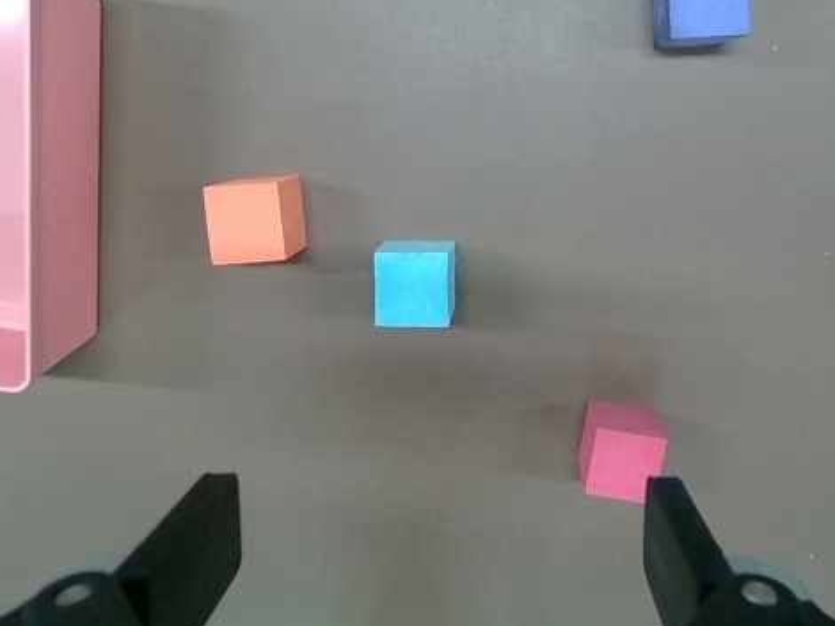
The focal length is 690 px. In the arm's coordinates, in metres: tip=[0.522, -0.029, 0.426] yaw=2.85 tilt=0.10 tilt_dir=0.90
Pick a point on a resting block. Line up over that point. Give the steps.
Resting block: at (414, 272)
Going straight down, the gripper lands at: (495, 211)
Offset right in the picture ~ -0.061 m
Offset up in the picture ~ -0.036 m
Picture right, in the arm's axes = (cos(yaw), sin(yaw)) = (cos(2.85), sin(2.85)) = (-0.958, 0.287)
Picture up, in the arm's axes = (-sin(yaw), cos(yaw)) = (-0.287, -0.958)
Move = offset right * picture right + offset up * picture up = -0.061 * (-0.958, 0.287) + (-0.036) * (-0.287, -0.958) = (0.069, 0.017) m
Goal = tip + move = (0.522, -0.029) + (0.069, 0.017) = (0.591, -0.012) m
Length of the move = sqrt(0.069**2 + 0.017**2) = 0.071 m
Lined up before the move (within 0.02 m)? 0.071 >= 0.02, so no
